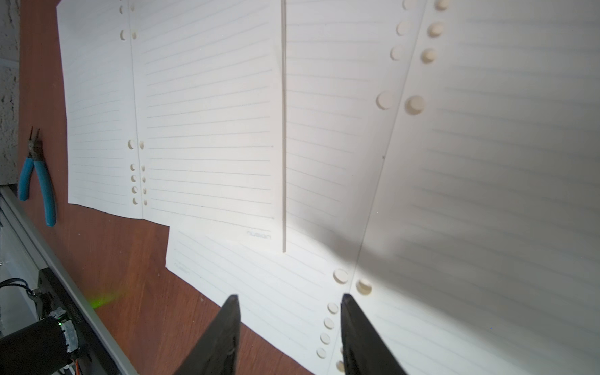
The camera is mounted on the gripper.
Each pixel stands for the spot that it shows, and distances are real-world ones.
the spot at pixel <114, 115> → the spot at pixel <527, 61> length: 11 inches.
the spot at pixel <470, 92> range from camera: 4 inches.
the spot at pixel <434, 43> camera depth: 4 inches.
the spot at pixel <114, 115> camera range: 8 inches.
